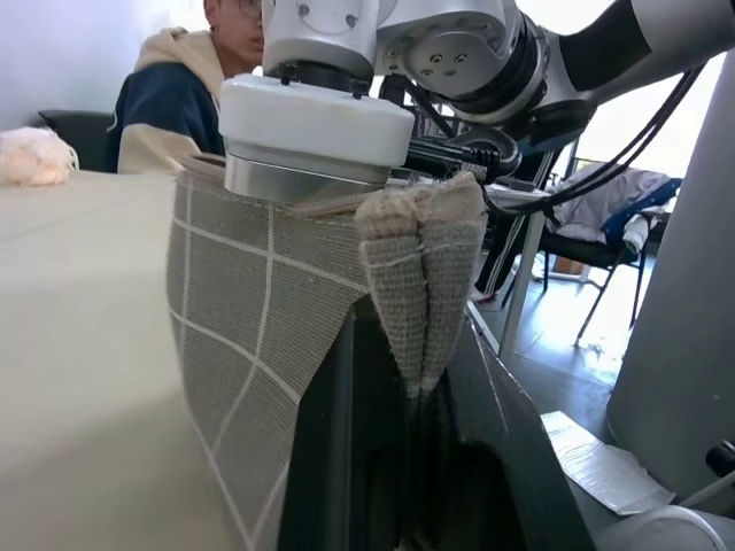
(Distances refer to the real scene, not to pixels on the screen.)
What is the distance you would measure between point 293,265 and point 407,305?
0.224 feet

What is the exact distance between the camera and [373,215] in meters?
0.062

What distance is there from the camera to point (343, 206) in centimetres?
10.9

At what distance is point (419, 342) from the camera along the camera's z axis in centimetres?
6.4

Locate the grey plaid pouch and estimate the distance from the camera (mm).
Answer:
[247,334], 144 mm

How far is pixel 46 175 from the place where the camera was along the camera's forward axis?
56.6 cm

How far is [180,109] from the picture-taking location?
0.809 meters

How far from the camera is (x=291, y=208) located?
4.87 inches

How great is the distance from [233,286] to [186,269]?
3.6 centimetres

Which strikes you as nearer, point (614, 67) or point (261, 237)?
point (261, 237)

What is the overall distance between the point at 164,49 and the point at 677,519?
0.986 m

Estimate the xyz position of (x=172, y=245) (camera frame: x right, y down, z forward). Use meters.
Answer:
(-0.077, -0.014, 0.182)

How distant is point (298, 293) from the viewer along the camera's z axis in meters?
0.123

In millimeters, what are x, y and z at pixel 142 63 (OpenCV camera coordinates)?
(-409, -404, 833)

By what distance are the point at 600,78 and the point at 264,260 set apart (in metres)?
0.256

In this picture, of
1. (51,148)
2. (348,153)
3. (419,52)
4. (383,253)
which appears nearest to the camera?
(383,253)

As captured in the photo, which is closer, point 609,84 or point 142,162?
point 609,84

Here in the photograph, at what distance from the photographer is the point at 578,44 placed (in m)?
0.281
